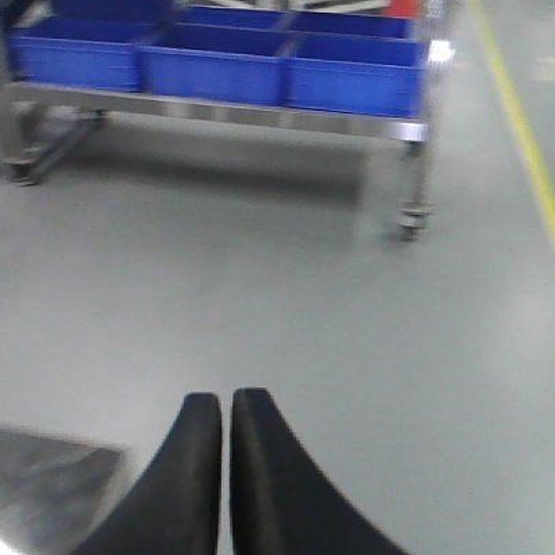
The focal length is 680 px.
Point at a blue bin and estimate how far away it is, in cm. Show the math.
Location: (341, 74)
Edge pixels: (290, 70), (424, 80)
Size in pixels = sqrt((424 - 290)**2 + (80 - 70)**2) = 134 px
Real size ~ 40.2 cm
Distance = focal length * real size / size in pixels = 680 * 40.2 / 134 = 204.0 cm
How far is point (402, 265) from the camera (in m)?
2.10
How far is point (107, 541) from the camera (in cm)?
7.5
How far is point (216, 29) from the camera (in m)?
2.41
